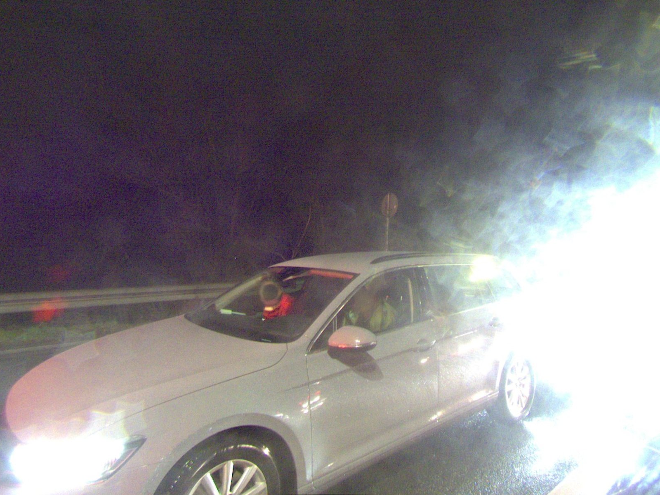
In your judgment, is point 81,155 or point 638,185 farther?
point 638,185

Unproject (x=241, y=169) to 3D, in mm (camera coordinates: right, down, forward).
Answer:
(-3664, -3106, 16864)

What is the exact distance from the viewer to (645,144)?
4172cm

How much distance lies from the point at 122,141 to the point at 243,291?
1291cm

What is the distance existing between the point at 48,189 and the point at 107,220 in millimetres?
2596

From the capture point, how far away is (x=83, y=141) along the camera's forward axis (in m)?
13.5

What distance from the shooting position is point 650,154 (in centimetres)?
3533

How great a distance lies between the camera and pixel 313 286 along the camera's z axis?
11.8 ft

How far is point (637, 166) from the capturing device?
3533 cm

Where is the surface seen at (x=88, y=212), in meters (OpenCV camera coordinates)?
(-9.20, -1.28, 15.51)

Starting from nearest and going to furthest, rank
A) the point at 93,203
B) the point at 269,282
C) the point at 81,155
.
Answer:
1. the point at 269,282
2. the point at 93,203
3. the point at 81,155

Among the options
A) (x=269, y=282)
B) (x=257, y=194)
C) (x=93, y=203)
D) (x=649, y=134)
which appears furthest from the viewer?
(x=649, y=134)

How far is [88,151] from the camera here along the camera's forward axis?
556 inches

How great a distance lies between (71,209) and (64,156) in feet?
9.38

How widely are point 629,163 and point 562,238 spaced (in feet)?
39.2

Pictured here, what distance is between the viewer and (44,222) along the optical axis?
5069cm

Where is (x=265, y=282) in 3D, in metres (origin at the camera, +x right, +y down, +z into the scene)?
(-0.55, 0.28, 3.44)

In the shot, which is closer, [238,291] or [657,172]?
[238,291]

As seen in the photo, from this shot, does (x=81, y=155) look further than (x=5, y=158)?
No

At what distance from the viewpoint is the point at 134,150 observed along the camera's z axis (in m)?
12.9

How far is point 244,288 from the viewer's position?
3.59 m

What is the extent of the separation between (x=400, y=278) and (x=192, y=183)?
1593 cm

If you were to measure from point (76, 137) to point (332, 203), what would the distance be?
9.12 m
